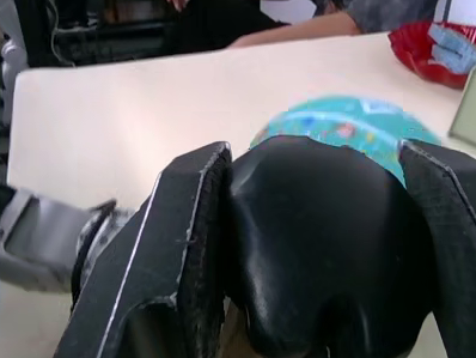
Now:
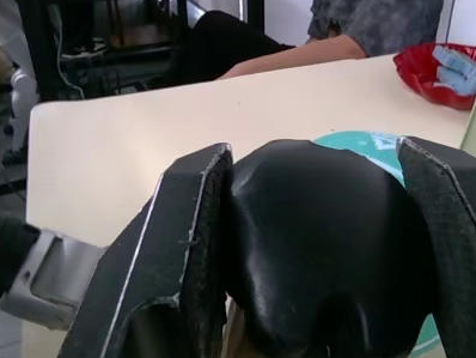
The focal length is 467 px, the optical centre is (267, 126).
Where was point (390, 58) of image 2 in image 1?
[385, 35]
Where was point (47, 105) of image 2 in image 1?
[32, 72]
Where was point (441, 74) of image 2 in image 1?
[436, 53]
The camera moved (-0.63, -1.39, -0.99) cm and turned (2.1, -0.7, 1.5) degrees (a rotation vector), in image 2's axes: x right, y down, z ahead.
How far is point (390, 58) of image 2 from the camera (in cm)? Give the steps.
Same point in image 1: (385, 35)
Lens distortion: small
Corrected for the turn = (385, 35) rotated by (-2.1, 0.7, -1.5) degrees = (388, 49)
Shift in y = 49 - 58 = -9 px, too small to triangulate
Estimated depth ≈ 94.2 cm
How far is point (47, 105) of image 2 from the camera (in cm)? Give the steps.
Same point in image 1: (32, 72)
Lens distortion: small
Corrected for the turn = (32, 72) rotated by (-2.1, 0.7, -1.5) degrees = (39, 96)
Shift in y = 96 - 105 = -9 px, too small to triangulate
Estimated depth ≈ 71.4 cm
